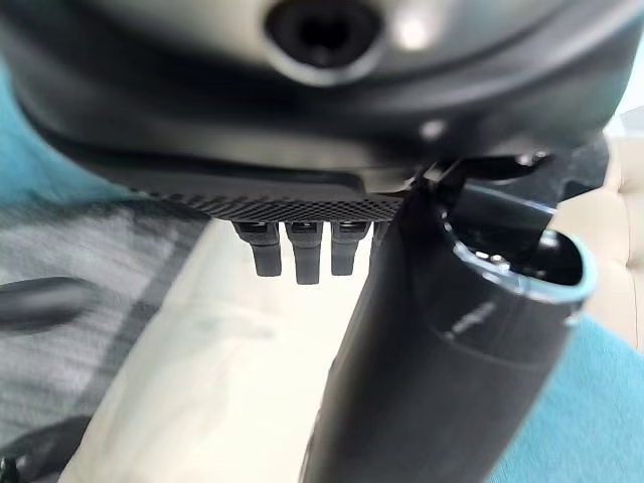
The z-distance from the camera to pixel (x=157, y=108) is 1.9 in.
Of pixel (x=335, y=183) and pixel (x=231, y=426), the camera is closer to pixel (x=335, y=183).
Pixel (x=519, y=131) has a depth from the camera of 2.1 in.
The depth at pixel (x=218, y=336) is 10.7 in.
Out of pixel (x=356, y=360) and pixel (x=456, y=41), the one further from the camera is pixel (x=356, y=360).
